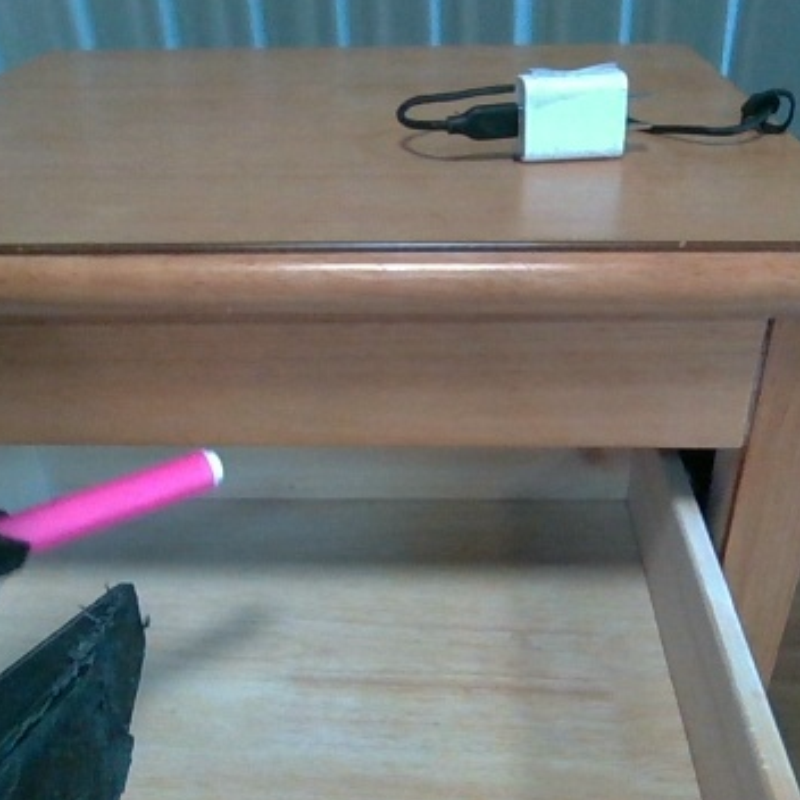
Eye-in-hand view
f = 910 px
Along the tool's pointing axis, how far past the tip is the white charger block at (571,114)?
Approximately 33.1 cm.

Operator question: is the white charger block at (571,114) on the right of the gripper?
Yes

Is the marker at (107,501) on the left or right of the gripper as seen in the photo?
Left, I think.

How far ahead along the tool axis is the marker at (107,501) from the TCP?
Close to 18.3 cm.

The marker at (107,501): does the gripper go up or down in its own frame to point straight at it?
You'd move down.

